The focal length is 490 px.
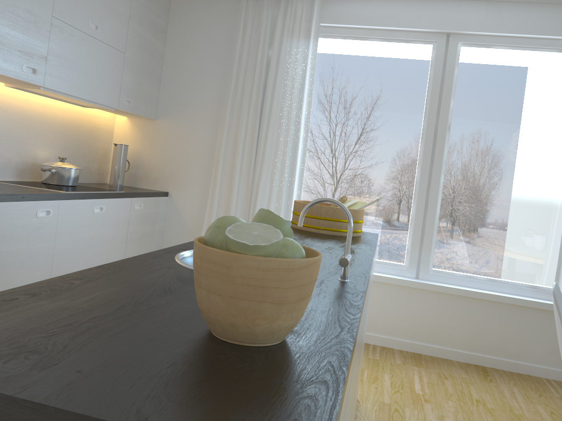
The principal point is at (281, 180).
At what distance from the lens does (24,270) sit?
2585 millimetres

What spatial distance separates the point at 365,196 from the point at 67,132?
236 centimetres

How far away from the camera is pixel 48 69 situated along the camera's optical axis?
286 cm

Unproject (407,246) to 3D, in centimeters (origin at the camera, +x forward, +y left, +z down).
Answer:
(380, -99, 52)

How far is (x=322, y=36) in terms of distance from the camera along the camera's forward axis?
3.98 metres

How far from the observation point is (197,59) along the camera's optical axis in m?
4.13

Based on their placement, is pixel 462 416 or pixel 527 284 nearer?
pixel 462 416

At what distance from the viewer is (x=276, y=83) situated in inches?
153

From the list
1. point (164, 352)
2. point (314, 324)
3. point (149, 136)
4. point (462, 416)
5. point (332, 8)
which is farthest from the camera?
point (149, 136)

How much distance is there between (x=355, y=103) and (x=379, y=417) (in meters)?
2.31

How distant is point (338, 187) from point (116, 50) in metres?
1.98

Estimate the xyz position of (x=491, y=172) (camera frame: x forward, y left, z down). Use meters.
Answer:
(3.69, -1.60, -0.05)

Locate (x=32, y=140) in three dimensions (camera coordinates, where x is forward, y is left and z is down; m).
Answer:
(3.34, 1.71, -0.27)

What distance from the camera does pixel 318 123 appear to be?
3.99 metres

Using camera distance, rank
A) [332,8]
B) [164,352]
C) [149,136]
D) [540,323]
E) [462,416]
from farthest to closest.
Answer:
[149,136], [332,8], [540,323], [462,416], [164,352]

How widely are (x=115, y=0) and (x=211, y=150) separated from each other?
134 cm

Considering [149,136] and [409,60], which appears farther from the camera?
[149,136]

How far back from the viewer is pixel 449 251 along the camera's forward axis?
12.3 feet

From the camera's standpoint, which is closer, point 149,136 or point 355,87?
point 355,87

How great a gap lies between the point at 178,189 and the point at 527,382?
3001mm

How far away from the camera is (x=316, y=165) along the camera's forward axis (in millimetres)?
3983

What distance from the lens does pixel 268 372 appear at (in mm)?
636

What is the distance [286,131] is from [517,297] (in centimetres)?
210
